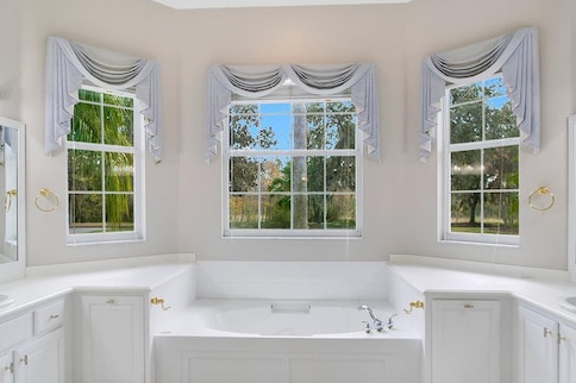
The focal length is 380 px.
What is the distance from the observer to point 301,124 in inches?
135

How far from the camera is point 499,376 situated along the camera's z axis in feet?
7.17

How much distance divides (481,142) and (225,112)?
210 cm

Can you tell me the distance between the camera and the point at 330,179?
3383 millimetres

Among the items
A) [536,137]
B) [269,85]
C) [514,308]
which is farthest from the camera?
[269,85]

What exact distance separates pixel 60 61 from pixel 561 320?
3580 mm

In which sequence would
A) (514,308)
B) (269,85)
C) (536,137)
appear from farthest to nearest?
(269,85) → (536,137) → (514,308)

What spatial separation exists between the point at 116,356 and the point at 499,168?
300 cm

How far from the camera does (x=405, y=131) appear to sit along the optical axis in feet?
10.7

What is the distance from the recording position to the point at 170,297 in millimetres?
2701

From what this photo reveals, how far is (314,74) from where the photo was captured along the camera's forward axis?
322 cm

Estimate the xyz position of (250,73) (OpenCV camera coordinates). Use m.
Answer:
(-0.32, -1.00, 3.26)

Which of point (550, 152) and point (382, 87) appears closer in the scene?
point (550, 152)

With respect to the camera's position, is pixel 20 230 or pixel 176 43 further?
pixel 176 43

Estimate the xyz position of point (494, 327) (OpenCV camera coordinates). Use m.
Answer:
(1.24, 0.82, 2.21)

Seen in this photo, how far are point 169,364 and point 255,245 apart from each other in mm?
1231

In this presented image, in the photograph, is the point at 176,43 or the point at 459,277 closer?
the point at 459,277

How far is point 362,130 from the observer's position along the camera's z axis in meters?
3.21

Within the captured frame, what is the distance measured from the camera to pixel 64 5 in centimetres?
295

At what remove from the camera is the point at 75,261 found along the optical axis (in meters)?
2.91

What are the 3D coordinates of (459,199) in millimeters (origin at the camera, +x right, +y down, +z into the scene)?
(1416, 67, 3074)

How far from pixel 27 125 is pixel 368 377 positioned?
2.90 m

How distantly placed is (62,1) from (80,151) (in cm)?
112
